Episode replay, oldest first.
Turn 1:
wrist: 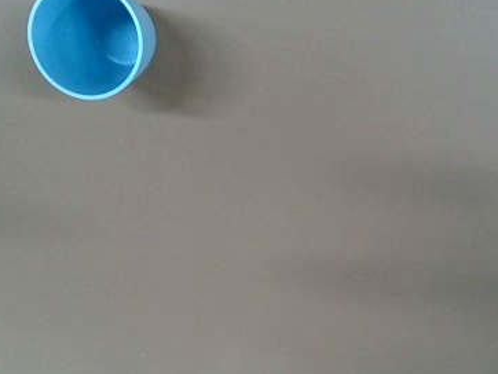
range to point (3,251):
53.0 centimetres
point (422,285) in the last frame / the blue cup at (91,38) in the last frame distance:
38.3 centimetres
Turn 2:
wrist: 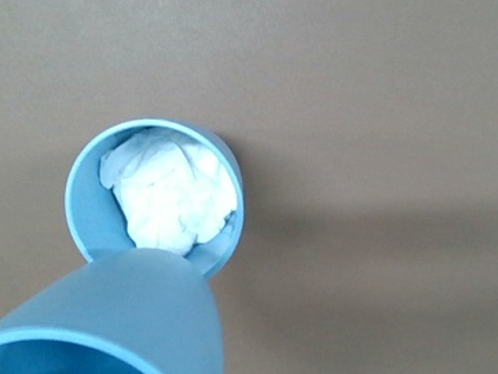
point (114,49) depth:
32.5 centimetres
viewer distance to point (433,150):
32.5 centimetres
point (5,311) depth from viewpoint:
35.7 centimetres
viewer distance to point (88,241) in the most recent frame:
24.2 centimetres
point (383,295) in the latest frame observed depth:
34.2 centimetres
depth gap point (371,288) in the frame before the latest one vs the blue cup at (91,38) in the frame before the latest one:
7.0 centimetres
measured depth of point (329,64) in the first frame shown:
46.6 centimetres
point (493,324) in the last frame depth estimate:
34.1 centimetres
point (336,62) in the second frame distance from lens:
31.9 centimetres
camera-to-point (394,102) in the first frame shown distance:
47.2 centimetres
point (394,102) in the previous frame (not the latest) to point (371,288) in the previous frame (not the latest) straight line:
18.3 centimetres
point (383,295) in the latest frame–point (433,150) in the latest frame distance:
9.7 centimetres
